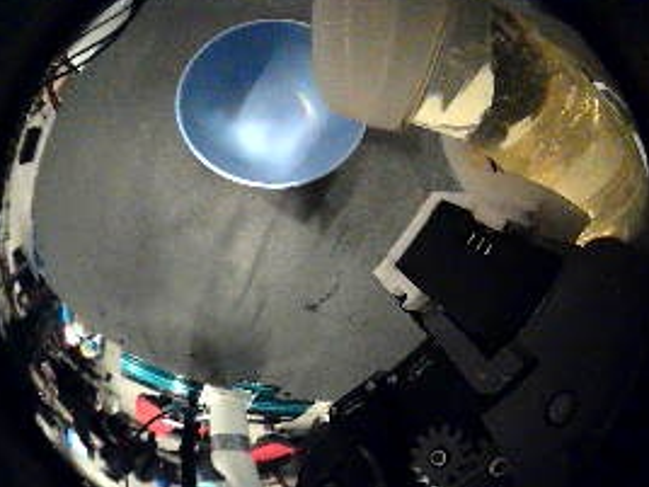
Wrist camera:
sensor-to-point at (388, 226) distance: 0.26 metres
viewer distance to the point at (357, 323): 0.29 metres
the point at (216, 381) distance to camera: 0.24 metres
